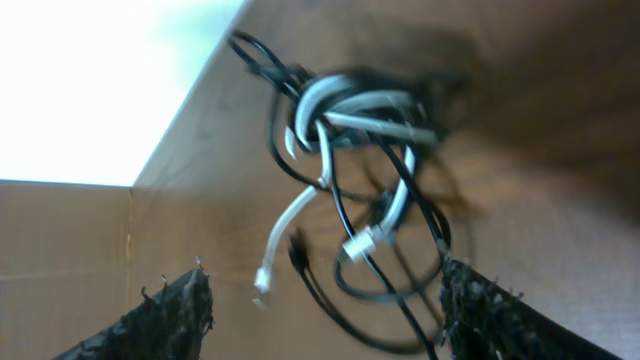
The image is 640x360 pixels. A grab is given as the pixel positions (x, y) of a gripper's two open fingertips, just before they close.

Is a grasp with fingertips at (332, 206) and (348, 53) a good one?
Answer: Yes

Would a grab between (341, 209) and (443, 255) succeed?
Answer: No

